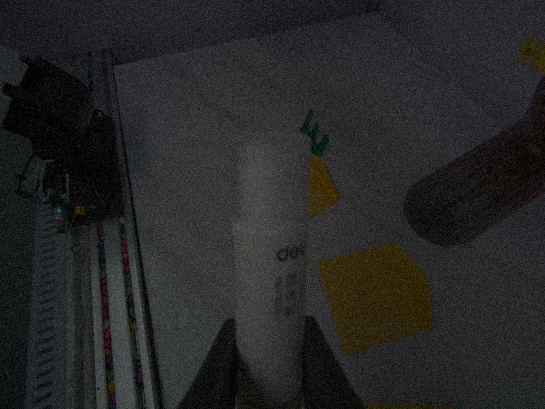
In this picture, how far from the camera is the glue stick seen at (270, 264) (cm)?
6.8

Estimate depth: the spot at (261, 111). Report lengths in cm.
45.9

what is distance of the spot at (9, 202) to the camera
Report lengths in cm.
34.2

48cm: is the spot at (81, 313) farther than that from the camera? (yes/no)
no

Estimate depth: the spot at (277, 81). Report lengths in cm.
50.0

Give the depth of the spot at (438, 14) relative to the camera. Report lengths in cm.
53.7

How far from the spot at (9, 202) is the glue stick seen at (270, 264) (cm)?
48.8

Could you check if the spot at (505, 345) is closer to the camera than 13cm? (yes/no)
no

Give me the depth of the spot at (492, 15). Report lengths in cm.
45.3

